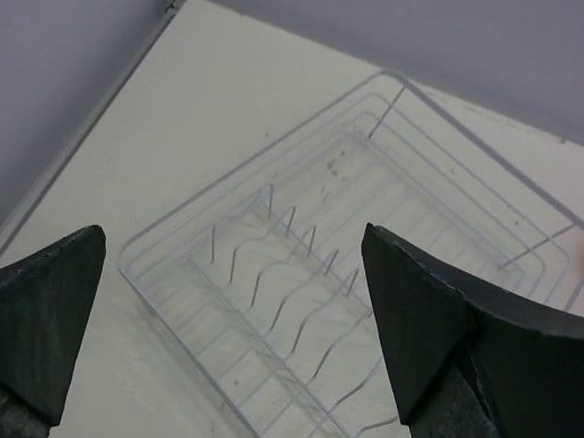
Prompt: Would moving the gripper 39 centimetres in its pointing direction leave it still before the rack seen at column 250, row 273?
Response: No

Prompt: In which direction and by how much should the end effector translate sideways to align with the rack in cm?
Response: It's 0.6 centimetres right.

